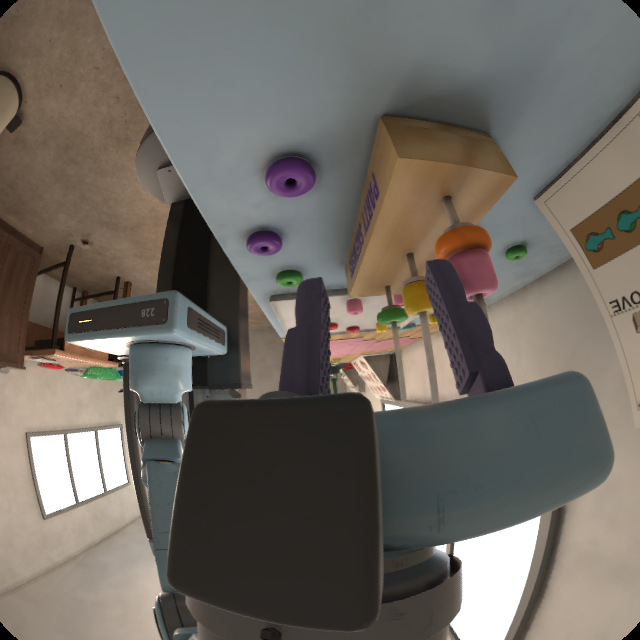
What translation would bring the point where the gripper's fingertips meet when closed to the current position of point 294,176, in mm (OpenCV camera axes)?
(-19, -77, 32)

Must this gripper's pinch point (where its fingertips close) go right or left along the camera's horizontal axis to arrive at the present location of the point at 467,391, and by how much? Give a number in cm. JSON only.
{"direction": "right", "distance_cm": 4.6}

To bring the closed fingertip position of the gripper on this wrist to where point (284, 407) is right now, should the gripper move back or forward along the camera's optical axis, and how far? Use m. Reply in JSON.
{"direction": "back", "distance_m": 0.080}

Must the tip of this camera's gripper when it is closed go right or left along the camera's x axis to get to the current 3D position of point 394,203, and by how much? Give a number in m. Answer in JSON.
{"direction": "right", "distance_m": 0.041}

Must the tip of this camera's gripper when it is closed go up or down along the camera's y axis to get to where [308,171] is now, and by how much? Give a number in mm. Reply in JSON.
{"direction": "up", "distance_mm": 79}

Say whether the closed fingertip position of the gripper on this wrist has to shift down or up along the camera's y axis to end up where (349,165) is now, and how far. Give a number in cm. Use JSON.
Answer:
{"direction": "up", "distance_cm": 9.1}

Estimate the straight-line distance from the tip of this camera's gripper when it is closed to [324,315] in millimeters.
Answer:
18

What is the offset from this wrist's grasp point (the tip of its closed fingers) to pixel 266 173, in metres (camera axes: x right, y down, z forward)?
(-0.038, -0.080, 0.031)

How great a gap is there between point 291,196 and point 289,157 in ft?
0.101

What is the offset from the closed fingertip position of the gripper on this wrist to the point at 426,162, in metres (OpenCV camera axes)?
(0.050, -0.065, -0.009)

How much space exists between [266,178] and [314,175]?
0.101ft

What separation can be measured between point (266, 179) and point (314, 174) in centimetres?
3.1

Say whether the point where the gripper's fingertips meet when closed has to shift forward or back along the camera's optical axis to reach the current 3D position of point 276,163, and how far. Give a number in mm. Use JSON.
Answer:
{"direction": "forward", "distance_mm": 25}

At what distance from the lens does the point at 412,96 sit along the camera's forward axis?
0.334 feet

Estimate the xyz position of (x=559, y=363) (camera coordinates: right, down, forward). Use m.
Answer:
(0.457, 0.083, 0.356)

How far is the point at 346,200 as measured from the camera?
0.195 metres

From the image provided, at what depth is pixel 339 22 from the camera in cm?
6.1

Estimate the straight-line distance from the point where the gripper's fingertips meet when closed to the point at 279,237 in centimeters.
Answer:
13.3

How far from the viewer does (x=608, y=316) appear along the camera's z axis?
0.487 ft

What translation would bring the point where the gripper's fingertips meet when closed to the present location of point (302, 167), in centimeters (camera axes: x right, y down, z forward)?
(-1.4, -8.0, 2.6)
